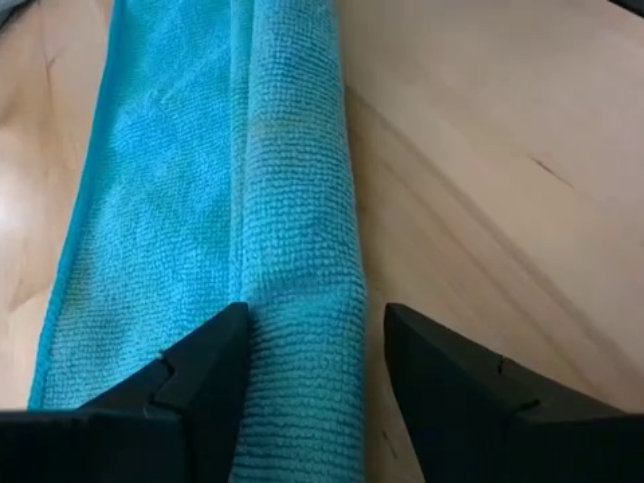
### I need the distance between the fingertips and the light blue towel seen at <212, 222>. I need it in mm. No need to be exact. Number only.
51

